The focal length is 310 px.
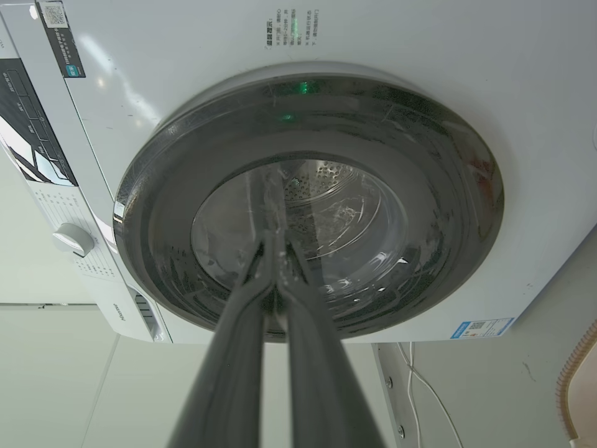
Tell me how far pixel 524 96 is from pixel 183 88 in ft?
1.183

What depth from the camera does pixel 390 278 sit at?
0.489m

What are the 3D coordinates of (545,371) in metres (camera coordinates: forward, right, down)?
(0.620, 0.478, 0.287)

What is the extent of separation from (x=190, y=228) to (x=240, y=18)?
0.242 meters

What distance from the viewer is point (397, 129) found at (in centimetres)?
29.2

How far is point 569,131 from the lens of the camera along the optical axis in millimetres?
380

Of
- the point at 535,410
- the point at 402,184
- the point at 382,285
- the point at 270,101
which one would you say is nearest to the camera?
the point at 270,101

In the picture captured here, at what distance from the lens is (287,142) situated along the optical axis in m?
0.298

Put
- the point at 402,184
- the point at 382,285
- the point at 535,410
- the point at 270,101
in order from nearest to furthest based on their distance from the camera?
the point at 270,101 → the point at 402,184 → the point at 382,285 → the point at 535,410

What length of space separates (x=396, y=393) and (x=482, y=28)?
4.597ft

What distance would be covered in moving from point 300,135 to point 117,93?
0.622 feet

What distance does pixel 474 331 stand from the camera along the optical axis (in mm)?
670

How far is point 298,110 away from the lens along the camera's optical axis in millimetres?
273

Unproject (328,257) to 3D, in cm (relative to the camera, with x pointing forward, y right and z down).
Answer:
(51.9, 4.9, 5.5)

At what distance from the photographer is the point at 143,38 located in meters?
0.262

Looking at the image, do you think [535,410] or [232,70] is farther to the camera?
[535,410]

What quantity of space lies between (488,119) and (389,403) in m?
1.379

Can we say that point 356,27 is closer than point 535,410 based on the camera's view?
Yes

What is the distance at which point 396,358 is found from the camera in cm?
134.7

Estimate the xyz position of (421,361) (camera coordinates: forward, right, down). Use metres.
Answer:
(1.132, 0.436, 0.492)

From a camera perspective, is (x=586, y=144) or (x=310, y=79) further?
(x=586, y=144)

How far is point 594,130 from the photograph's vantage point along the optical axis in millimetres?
384

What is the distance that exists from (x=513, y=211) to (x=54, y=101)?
596 millimetres
